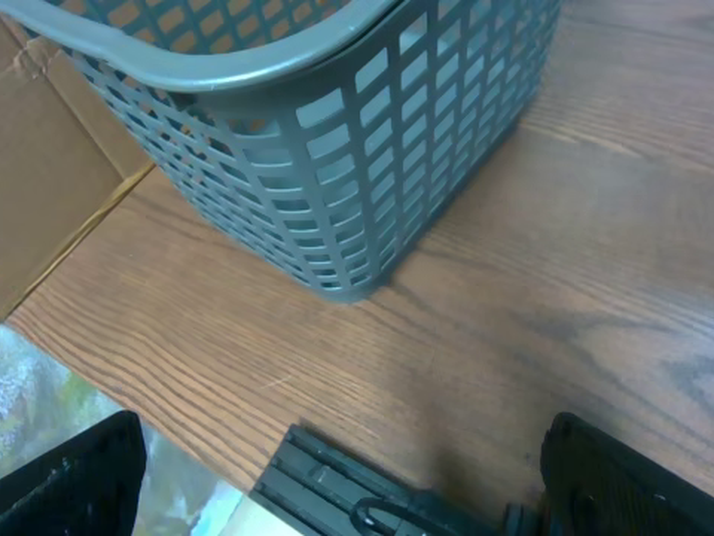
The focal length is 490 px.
[request] Give the horizontal offset in the image from the fingertips to the basket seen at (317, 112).
[reply] 0.010 meters left.
[request] Compute the depth of the basket in camera coordinates.
1. 0.692 meters
2. 1.192 meters
3. 0.233 meters
4. 0.402 meters
[reply] 3.
